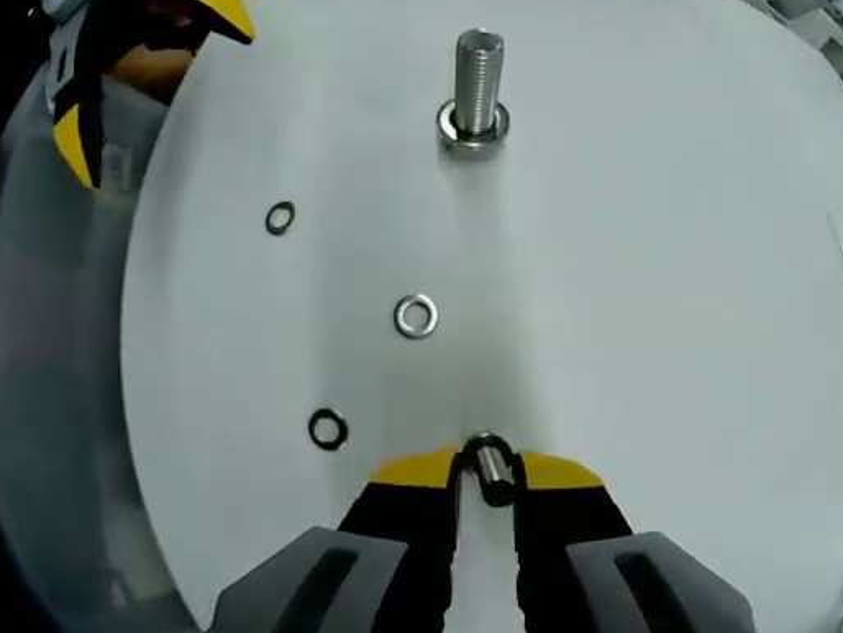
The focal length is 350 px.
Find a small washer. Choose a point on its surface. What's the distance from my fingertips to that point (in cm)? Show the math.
Where the fingertips would meet: pixel (482, 461), depth ≈ 12.5 cm
Small washer: pixel (405, 328), depth ≈ 14.7 cm
Forward = object depth − fingertip depth = 14.7 − 12.5 = 2.2 cm
Right of the fingertips ≈ -3.2 cm
Down from the fingertips ≈ -5.0 cm
Distance = √(forward² + right² + down²) = √(2.2² + (-3.2)² + (-5.0)²) = 6.3 cm
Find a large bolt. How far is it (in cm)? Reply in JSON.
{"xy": [471, 122], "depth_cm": 14.5}
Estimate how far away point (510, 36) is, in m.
0.194
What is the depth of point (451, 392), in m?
0.142
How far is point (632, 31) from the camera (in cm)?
20.9
